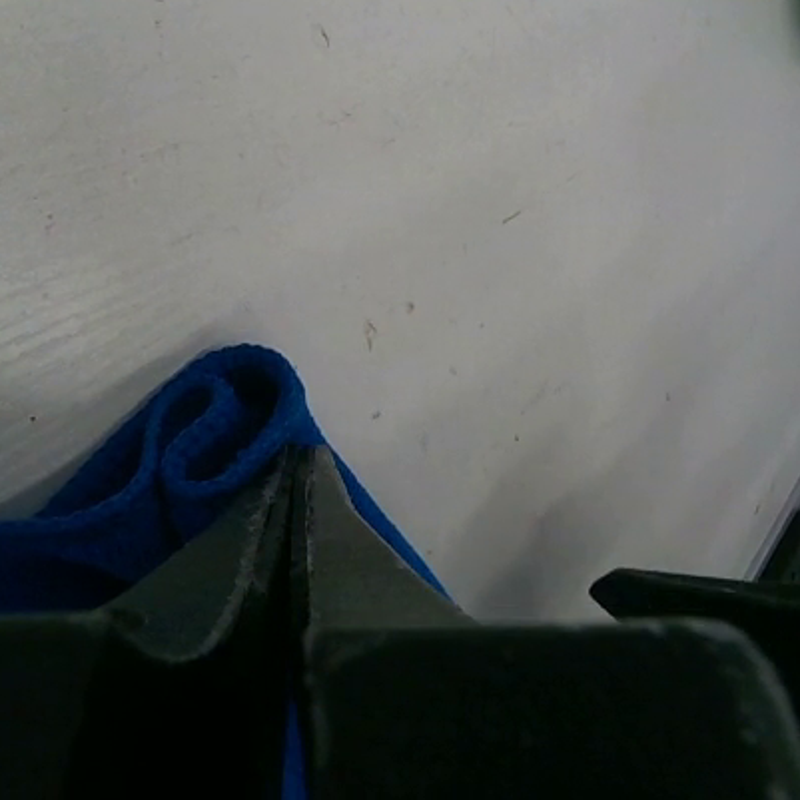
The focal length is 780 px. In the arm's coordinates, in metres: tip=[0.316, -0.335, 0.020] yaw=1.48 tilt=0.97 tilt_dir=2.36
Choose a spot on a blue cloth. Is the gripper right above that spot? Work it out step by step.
Blue cloth: at (206, 435)
Where the gripper would land: (252, 439)
Error right in the picture ≈ -0.020 m
Error up in the picture ≈ 0.007 m
Picture right, in the arm's axes = (cos(yaw), sin(yaw)) = (cos(1.48), sin(1.48)) = (0.091, 0.996)
Picture up, in the arm's axes = (-sin(yaw), cos(yaw)) = (-0.996, 0.091)
Move = error right × picture right + error up × picture up = -0.020 × (0.091, 0.996) + 0.007 × (-0.996, 0.091) = (-0.009, -0.019) m
Target = tip + move = (0.316, -0.335) + (-0.009, -0.019) = (0.307, -0.354) m
Length of the move = √((-0.009)² + (-0.019)²) = 0.021 m
Lined up (within 0.02 m)? 0.021 ≥ 0.02, so no
